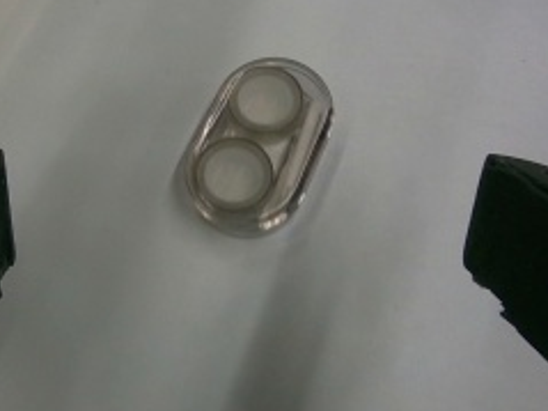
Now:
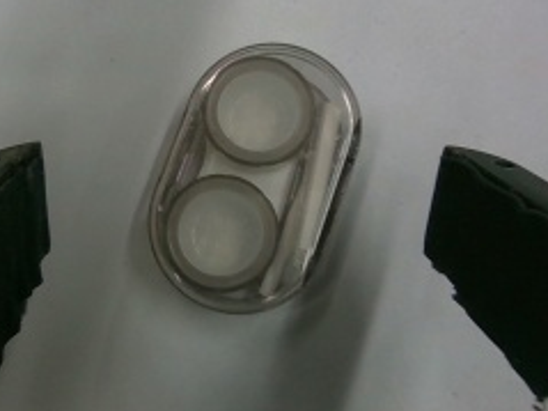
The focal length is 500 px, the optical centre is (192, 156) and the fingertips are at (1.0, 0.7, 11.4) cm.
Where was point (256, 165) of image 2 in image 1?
[261, 133]
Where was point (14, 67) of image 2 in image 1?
[103, 66]
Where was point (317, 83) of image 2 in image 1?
[307, 89]
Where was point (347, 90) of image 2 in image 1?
[326, 93]
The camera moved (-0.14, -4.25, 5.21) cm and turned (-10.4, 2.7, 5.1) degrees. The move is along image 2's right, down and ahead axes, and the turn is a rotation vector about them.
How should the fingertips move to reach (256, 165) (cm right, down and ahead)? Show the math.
In image 1: (261, 133)
Lens distortion: small
Without the rotation = (261, 133) rotated by (10.4, -2.7, -5.1) degrees = (232, 36)
Shift in y = 36 - 165 = -129 px
Pixels from centre = 36 - 156 = -120 px
Depth = (focal length * move down - pixels from centre * move ahead) / shift = (500 * (-4.25) - (-120) * 5.21) / (-129) = (-2125 - (-625.2)) / (-129) = -1499.8 / (-129) = 11.6 cm
Right of the camera = (x - centre x) * depth / focal length = (256 - 192) * 11.6 / 500 = 1.5 cm
Down from the camera = (y - centre y) * depth / focal length = (165 - 156) * 11.6 / 500 = 0.2 cm
Offset = (right, down, depth) - fingertips = (1.5, 0.2, 11.6) - (1.0, 0.7, 11.4) = (0.5, -0.5, 0.2) cm
Between the fingers? yes
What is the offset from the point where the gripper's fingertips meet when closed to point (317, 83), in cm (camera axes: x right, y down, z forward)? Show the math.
In image 1: (307, 89)
Lens distortion: small
Without the rotation = (307, 89) rotated by (10.4, -2.7, -5.1) degrees = (276, -15)
Shift in y = -15 - 83 = -98 px
Pixels from centre = -15 - 156 = -171 px
Depth = (focal length * move down - pixels from centre * move ahead) / shift = (500 * (-4.25) - (-171) * 5.21) / (-98) = (-2125 - (-890.91)) / (-98) = -1234.09 / (-98) = 12.6 cm
Right of the camera = (x - centre x) * depth / focal length = (317 - 192) * 12.6 / 500 = 3.1 cm
Down from the camera = (y - centre y) * depth / focal length = (83 - 156) * 12.6 / 500 = -1.8 cm
Offset = (right, down, depth) - fingertips = (3.1, -1.8, 12.6) - (1.0, 0.7, 11.4) = (2.1, -2.5, 1.2) cm
Between the fingers? no
